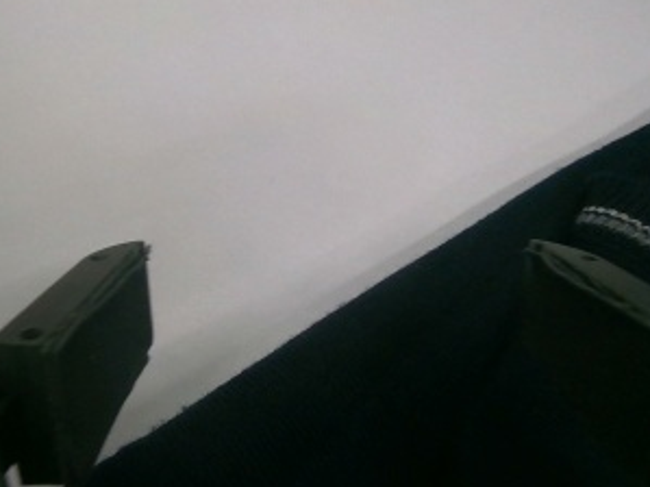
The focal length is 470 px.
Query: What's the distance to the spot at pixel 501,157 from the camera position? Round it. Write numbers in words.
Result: Eighteen centimetres
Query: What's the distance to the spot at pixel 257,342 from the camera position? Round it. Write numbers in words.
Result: Thirteen centimetres
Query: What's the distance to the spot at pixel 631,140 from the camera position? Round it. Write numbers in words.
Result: Nineteen centimetres
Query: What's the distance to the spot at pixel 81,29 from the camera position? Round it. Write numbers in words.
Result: Eighteen centimetres
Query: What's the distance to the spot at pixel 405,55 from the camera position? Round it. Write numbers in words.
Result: Twenty-one centimetres
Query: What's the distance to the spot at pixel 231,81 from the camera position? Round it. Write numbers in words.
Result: Eighteen centimetres
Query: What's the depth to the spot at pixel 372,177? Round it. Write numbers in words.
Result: Seventeen centimetres
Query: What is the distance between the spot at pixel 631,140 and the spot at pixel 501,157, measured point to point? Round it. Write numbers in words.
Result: Five centimetres
